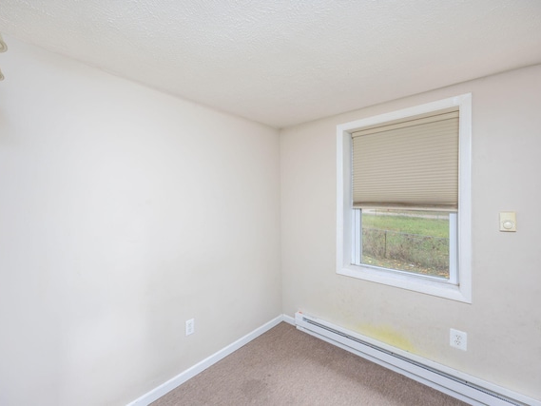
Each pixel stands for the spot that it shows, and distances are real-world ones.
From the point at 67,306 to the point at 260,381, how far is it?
143 centimetres

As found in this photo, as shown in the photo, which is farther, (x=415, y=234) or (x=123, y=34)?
(x=415, y=234)

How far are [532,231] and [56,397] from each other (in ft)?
9.55

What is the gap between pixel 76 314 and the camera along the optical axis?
140 centimetres

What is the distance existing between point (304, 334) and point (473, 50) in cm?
256

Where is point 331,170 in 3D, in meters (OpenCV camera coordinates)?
(0.58, -0.31, 2.44)

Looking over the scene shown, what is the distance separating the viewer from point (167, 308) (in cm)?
182

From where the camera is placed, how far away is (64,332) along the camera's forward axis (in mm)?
1353

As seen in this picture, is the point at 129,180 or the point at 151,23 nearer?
the point at 151,23

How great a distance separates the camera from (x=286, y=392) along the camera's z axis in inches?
71.7

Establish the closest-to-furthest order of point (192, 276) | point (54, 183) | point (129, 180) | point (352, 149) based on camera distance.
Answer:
point (54, 183) → point (129, 180) → point (192, 276) → point (352, 149)

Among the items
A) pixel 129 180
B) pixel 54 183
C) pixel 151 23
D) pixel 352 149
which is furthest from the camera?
pixel 352 149

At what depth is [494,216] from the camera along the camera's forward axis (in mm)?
1703

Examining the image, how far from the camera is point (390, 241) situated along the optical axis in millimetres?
2297

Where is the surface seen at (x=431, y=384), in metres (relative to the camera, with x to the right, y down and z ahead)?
(1.16, 1.32, 1.88)

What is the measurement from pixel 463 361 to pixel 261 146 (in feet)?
7.74

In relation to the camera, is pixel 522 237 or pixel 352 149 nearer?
pixel 522 237

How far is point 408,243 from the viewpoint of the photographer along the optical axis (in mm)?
2196

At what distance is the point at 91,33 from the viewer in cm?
117

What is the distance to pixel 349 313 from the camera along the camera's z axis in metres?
2.35

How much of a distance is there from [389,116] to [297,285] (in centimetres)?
185

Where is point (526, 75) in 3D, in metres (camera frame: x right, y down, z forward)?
(1.56, -0.78, 1.61)

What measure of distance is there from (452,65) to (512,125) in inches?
21.9
